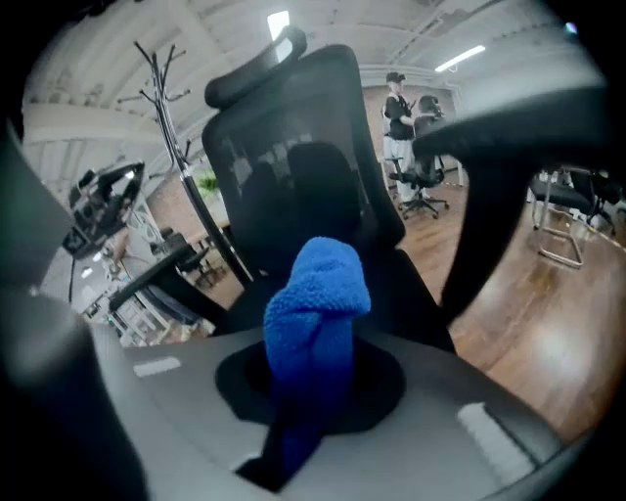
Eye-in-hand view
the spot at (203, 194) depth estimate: 677 mm
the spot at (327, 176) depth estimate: 301 mm
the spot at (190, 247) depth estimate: 2006 mm
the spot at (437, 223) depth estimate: 1246 mm
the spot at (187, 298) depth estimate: 293 mm
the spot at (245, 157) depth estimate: 341 mm
